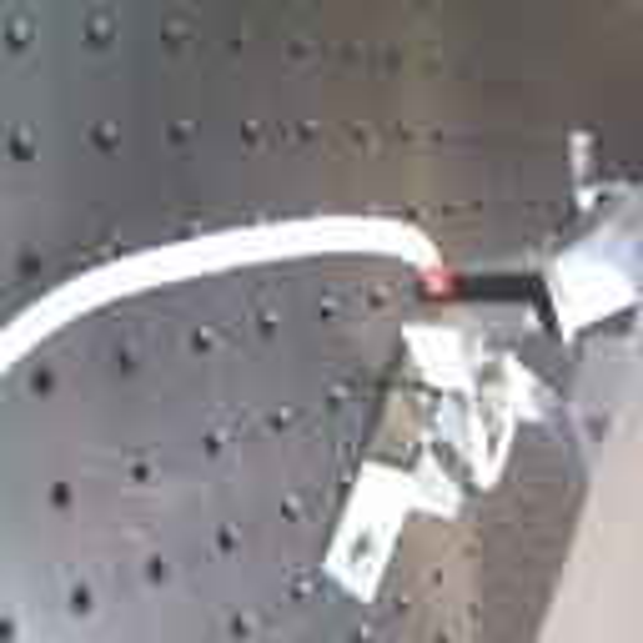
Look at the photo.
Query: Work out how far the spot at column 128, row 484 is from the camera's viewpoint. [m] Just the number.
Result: 0.148
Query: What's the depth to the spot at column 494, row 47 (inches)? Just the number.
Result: 10.3
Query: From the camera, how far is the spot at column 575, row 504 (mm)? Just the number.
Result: 311
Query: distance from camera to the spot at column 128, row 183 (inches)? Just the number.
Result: 5.9
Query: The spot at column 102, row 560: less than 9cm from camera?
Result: No
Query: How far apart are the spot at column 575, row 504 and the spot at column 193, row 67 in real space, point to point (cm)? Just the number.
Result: 29.4
